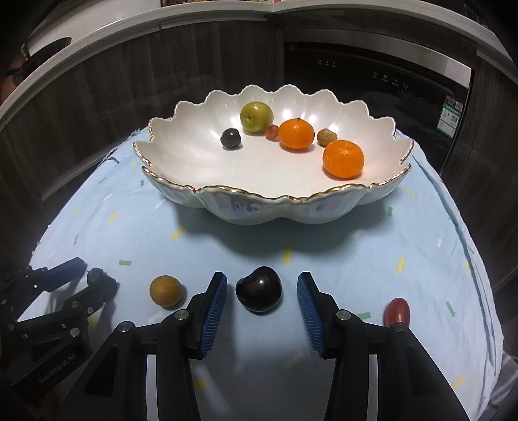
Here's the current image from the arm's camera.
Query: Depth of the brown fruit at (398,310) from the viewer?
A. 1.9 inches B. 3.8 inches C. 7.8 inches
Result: B
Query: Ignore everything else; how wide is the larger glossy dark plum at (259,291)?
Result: 1.1 inches
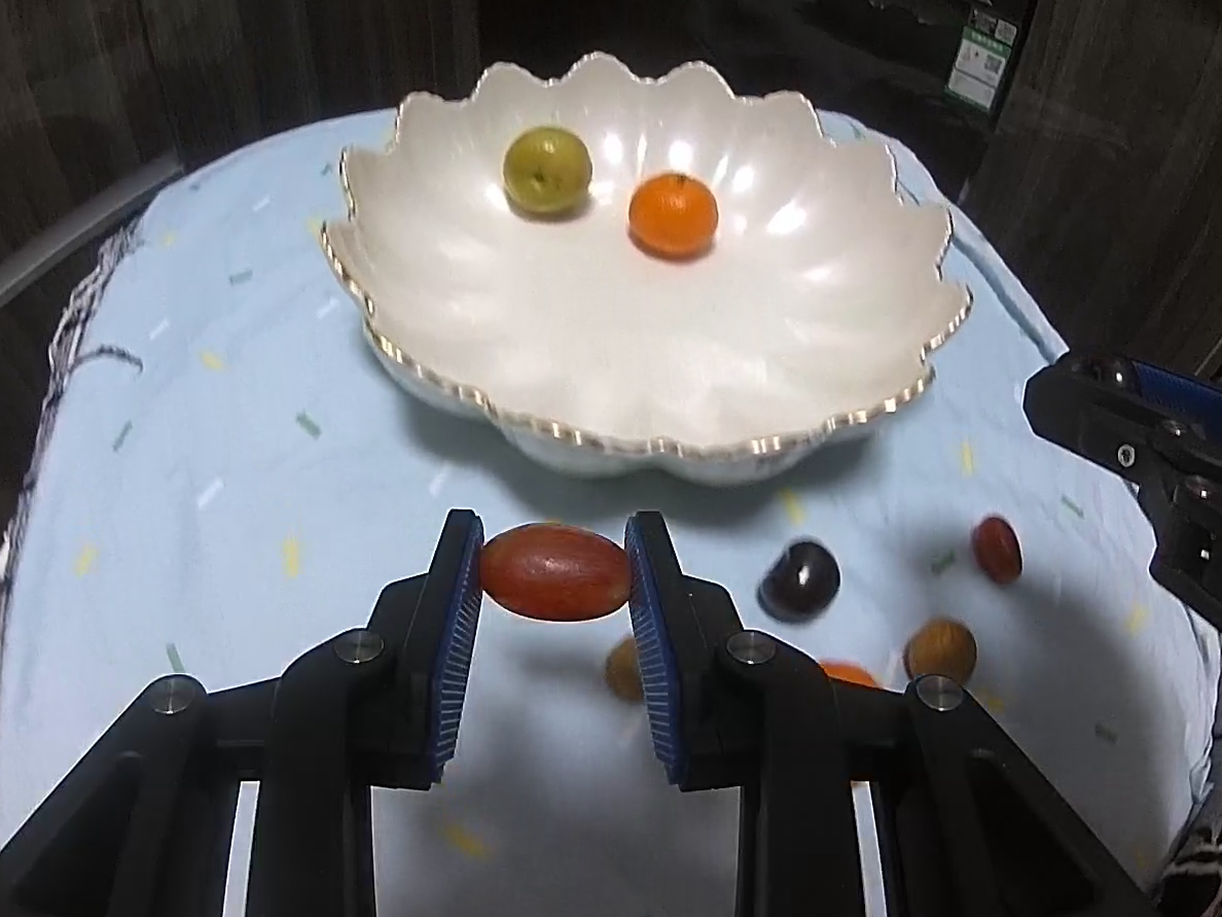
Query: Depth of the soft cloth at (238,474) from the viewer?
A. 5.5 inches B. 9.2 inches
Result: B
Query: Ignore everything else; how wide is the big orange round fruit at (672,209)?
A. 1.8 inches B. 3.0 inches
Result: A
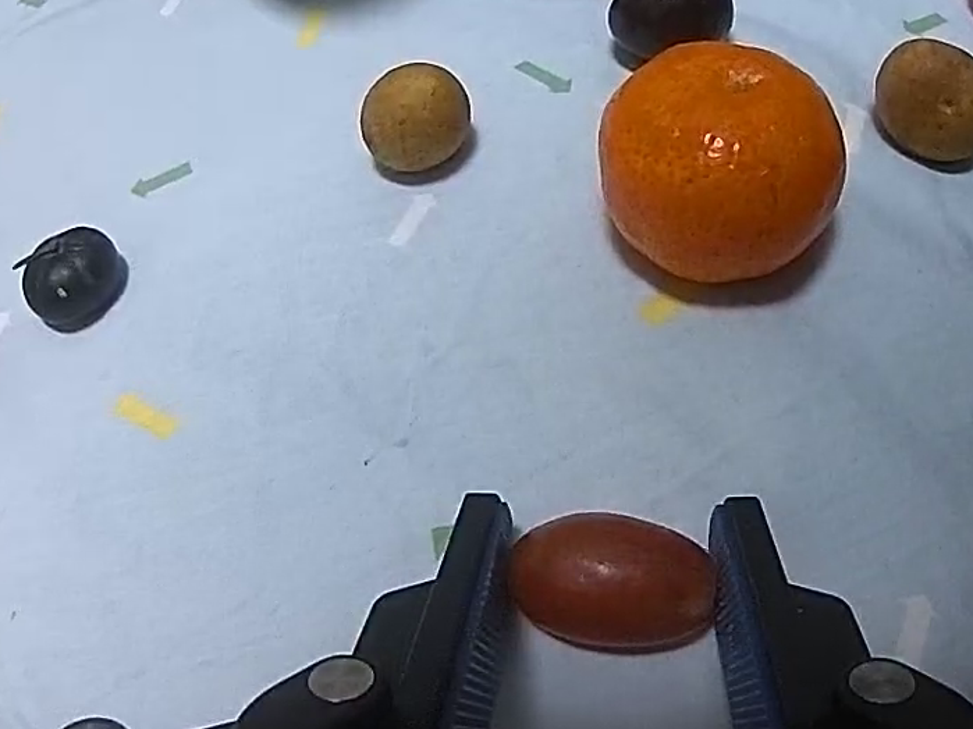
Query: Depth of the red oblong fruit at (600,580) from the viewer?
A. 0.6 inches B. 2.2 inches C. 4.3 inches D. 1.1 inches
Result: C
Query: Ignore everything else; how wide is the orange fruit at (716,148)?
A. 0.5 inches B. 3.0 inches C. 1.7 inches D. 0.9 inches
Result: C
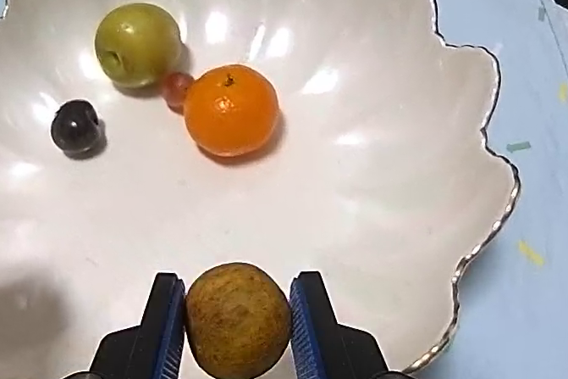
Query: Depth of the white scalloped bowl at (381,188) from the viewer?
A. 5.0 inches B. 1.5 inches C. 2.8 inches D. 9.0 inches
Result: D
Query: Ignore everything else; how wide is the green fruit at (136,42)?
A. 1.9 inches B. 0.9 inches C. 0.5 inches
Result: A
